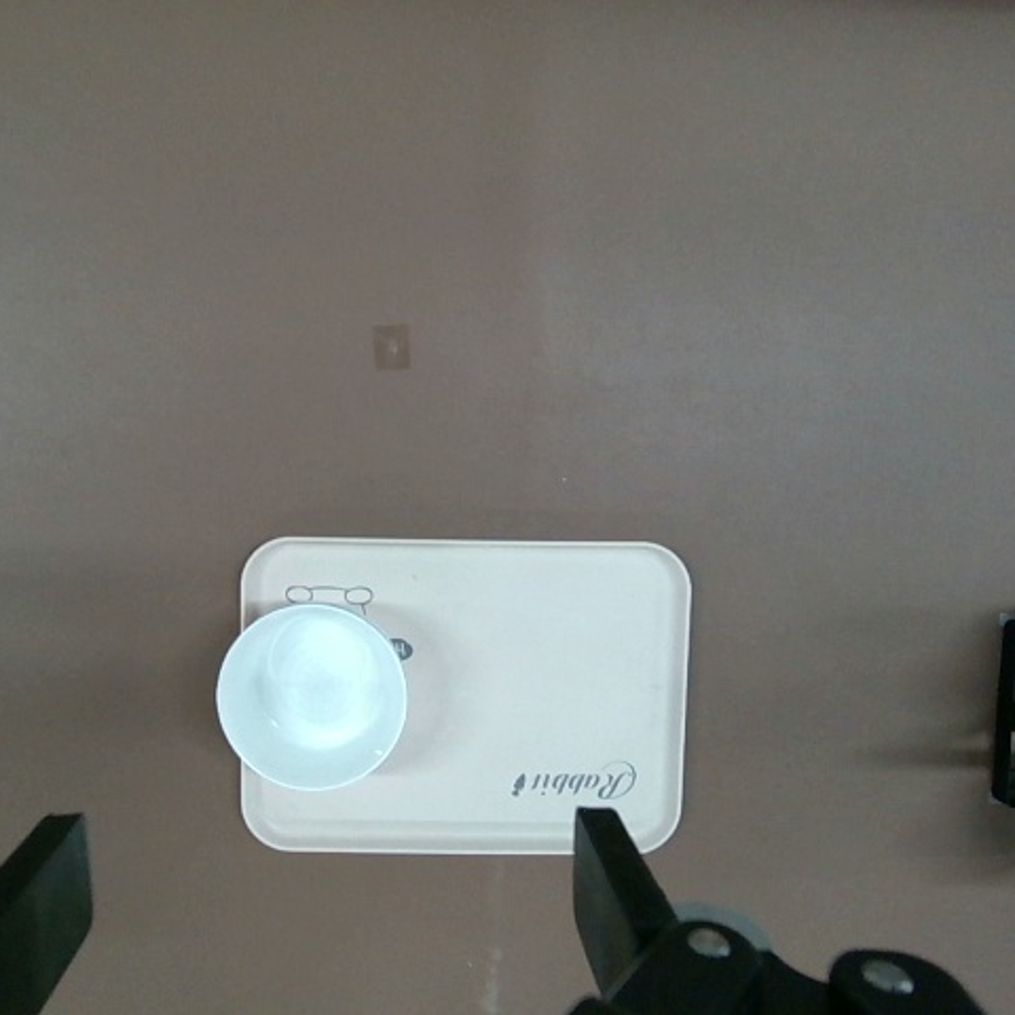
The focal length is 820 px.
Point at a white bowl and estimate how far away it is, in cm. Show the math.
Location: (311, 696)
Edges: (218, 697), (404, 697)
Size in pixels = 404 − 218 = 186 px
Actual size ≈ 11.7 cm
Depth = focal length × actual size / size in pixels = 820 × 11.7 / 186 = 51.6 cm
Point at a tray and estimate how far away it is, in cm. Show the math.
Location: (542, 650)
Edges: (461, 853), (466, 543)
Size in pixels = √((466 − 461)² + (853 − 543)²) = 310 px
Actual size ≈ 22.0 cm
Depth = focal length × actual size / size in pixels = 820 × 22.0 / 310 = 58.2 cm
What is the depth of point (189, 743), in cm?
57.3
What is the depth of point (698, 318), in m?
0.55
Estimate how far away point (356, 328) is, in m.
0.55
